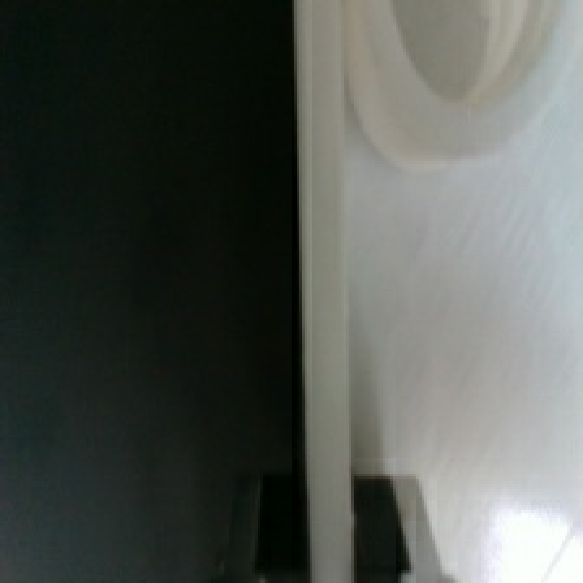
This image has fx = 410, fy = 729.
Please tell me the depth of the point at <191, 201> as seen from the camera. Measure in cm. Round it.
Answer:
About 9 centimeters
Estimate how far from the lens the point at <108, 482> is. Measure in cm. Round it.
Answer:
About 10 centimeters
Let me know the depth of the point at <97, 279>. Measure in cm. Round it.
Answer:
About 10 centimeters
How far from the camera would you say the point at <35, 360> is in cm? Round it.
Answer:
About 10 centimeters
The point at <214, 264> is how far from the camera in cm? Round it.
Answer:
About 9 centimeters
